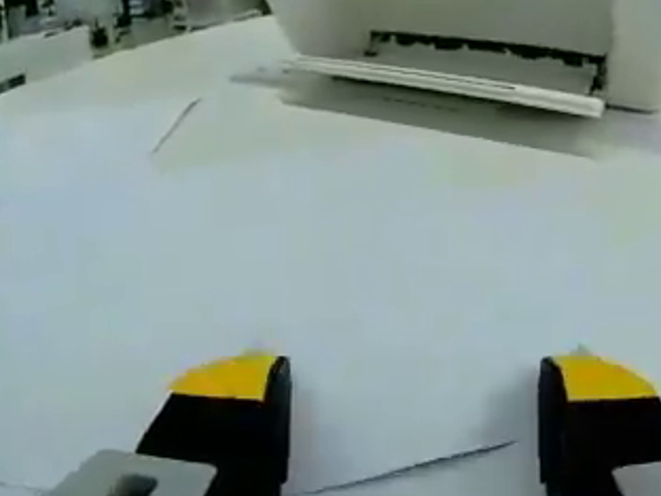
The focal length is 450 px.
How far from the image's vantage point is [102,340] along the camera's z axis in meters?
0.146

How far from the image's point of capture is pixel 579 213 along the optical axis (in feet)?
0.604

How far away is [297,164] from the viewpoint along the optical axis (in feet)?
0.838

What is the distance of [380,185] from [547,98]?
13.0cm

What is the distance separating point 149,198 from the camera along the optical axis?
0.233m

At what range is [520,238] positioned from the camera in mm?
175

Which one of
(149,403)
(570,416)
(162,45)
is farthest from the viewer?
(162,45)

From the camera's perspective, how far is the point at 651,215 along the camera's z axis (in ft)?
0.568

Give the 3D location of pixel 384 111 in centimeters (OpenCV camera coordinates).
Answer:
(4.0, -10.3, 32.3)

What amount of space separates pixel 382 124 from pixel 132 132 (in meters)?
0.201

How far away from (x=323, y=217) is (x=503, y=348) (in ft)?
0.342

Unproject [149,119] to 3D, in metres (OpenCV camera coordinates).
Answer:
(-0.160, -0.101, 0.352)

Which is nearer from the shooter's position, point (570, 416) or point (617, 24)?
point (570, 416)

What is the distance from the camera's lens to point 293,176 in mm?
242

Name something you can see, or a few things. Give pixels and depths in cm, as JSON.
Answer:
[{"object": "white printer", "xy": [471, 5], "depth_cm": 33.2}]

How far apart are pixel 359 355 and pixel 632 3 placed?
295mm

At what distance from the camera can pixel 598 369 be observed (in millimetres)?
91

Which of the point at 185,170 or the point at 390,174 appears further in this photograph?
the point at 185,170
